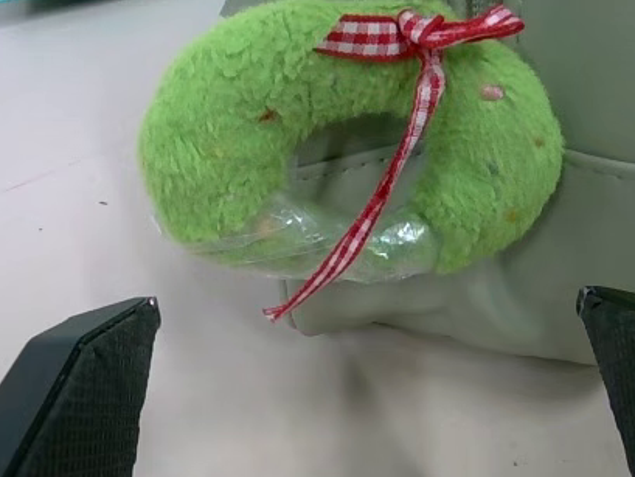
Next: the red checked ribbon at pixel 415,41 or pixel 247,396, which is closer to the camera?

red checked ribbon at pixel 415,41

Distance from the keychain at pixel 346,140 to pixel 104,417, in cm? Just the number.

7.3

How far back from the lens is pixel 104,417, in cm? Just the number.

7.6

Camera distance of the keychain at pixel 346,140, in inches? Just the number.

5.0

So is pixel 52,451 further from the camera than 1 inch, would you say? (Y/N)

Y

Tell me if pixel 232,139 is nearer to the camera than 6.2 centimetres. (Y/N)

N

